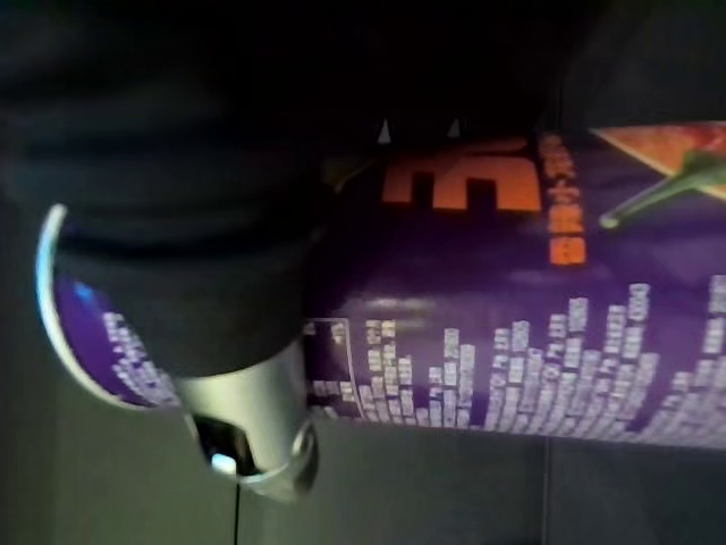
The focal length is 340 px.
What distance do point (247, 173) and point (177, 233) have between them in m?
0.014

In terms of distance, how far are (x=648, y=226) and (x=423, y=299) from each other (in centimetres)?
4.4

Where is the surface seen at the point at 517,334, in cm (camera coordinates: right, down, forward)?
(3.3, 1.0, 6.8)

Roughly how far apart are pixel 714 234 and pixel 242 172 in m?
0.083

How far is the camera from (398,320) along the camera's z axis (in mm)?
71

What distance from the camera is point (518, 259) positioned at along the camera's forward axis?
6.8cm

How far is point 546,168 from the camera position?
74 millimetres

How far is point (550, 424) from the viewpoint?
7.6cm

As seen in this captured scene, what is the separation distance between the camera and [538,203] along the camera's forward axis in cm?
7.1

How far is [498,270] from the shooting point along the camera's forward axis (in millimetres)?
68

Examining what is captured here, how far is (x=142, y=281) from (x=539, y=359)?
7.3cm

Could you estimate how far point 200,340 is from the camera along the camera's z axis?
5.9 centimetres

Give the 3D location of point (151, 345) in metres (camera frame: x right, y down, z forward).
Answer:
(-0.036, 0.011, 0.062)

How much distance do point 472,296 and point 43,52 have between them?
7.2 cm

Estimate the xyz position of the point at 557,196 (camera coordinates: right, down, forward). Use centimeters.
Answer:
(4.2, -1.8, 7.0)

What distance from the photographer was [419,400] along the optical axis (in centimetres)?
7.7

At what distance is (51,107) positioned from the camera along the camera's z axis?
0.135 ft

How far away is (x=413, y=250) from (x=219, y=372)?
4.5 centimetres
